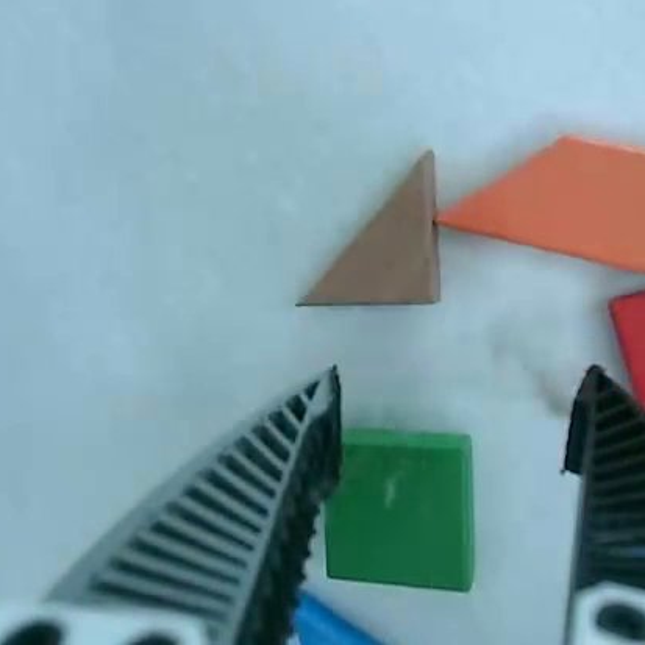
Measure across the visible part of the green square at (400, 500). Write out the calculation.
True span ≈ 3.7 cm
Opposite edges: (395, 585), (405, 431)
Span in pixels = √((405 − 395)² + (585 − 431)²) = 154 px
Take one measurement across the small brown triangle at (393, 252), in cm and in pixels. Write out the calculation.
True span ≈ 2.4 cm
Opposite edges: (362, 226), (439, 290)
Span in pixels = √((439 − 362)² + (290 − 226)²) = 100 px
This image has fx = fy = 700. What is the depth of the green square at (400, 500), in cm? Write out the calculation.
Distance = focal length × true span / span in pixels = 700 × 3.7 / 154 = 16.8 cm
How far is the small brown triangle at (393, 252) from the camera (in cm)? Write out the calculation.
Distance = focal length × true span / span in pixels = 700 × 2.4 / 100 = 16.8 cm
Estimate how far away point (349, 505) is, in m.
0.17
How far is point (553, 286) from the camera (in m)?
0.16
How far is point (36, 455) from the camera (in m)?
0.20
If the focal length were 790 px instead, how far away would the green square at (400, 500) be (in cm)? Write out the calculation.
Distance = focal length × true span / span in pixels = 790 × 3.7 / 154 = 19.0 cm
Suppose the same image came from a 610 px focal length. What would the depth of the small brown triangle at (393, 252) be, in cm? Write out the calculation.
Distance = focal length × true span / span in pixels = 610 × 2.4 / 100 = 14.6 cm
